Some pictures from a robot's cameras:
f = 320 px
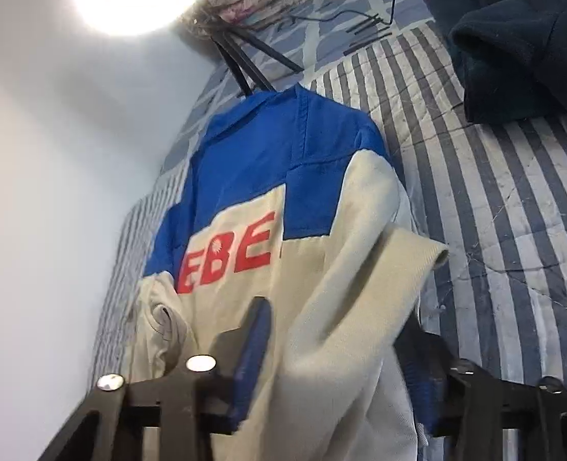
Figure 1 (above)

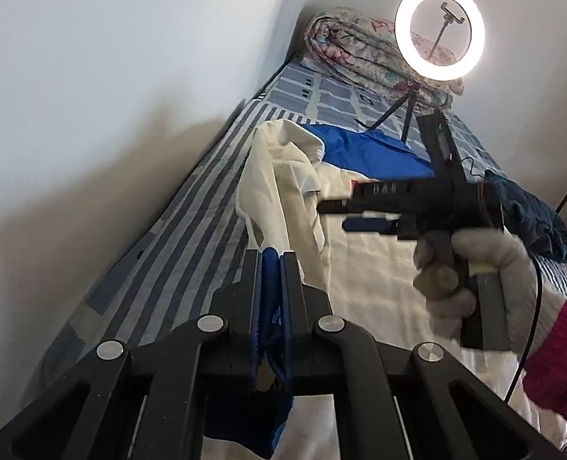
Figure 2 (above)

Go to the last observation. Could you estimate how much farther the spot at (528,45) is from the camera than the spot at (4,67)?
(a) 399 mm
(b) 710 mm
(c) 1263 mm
c
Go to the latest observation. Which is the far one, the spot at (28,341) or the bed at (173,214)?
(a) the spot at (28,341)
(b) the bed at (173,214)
b
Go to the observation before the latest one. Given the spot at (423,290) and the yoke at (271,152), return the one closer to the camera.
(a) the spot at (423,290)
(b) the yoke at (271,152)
a
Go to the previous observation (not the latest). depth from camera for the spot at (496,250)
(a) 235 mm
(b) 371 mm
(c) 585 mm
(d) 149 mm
d
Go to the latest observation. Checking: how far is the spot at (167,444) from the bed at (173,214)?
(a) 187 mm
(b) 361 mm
b
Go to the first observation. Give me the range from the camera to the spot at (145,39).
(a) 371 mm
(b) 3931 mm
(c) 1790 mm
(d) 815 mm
d
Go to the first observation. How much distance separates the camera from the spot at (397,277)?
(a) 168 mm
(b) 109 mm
b
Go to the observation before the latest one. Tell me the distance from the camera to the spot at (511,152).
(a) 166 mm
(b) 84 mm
a
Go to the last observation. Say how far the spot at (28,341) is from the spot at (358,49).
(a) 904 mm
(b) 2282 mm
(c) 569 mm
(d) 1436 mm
d
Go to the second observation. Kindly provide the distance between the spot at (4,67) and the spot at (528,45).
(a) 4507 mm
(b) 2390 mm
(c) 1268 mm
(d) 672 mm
b
